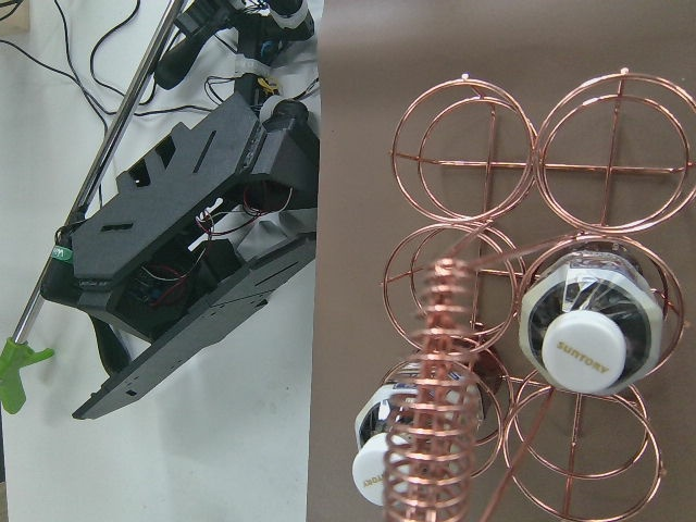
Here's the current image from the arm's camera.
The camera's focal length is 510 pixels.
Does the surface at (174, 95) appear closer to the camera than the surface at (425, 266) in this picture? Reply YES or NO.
NO
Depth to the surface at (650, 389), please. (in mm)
Its depth is about 381 mm.
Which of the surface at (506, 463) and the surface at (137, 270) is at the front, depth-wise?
The surface at (506, 463) sits closer.
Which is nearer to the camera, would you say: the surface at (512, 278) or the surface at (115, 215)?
The surface at (512, 278), I think.
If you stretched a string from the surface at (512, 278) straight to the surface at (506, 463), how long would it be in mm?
About 161 mm, straight-line.
